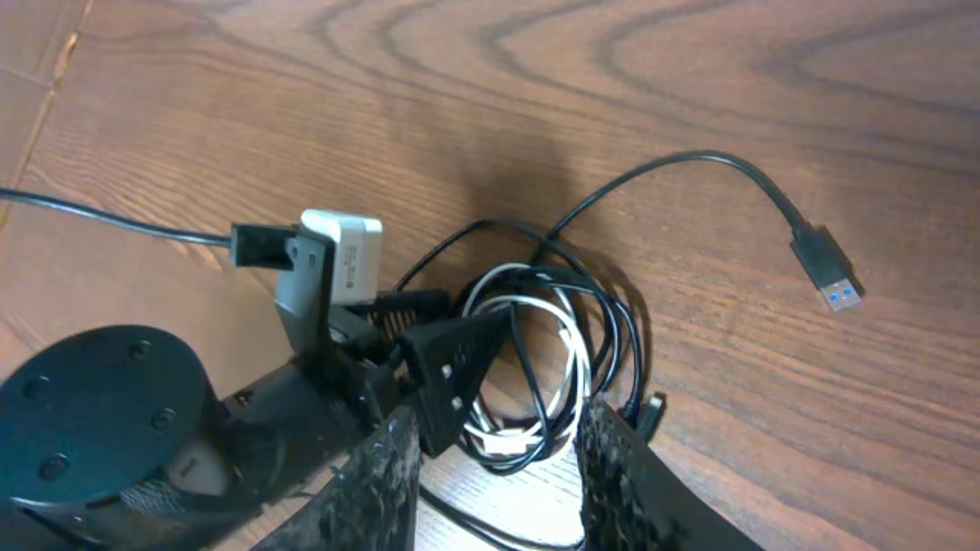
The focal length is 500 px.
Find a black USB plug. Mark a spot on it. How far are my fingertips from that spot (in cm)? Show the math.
Where the fingertips would meet: at (484, 455), depth ≈ 9.5 cm
Black USB plug: at (821, 257), depth ≈ 24.8 cm
Ahead = object depth - fingertip depth = 24.8 - 9.5 = 15.3 cm
Right of the fingertips ≈ 17.0 cm
Down from the fingertips ≈ -4.2 cm
Total distance = sqrt(ahead^2 + right^2 + down^2) = sqrt(15.3^2 + 17.0^2 + (-4.2)^2) = 23.3 cm
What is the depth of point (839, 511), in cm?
22.9
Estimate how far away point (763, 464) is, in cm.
24.6
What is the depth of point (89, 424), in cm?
14.5
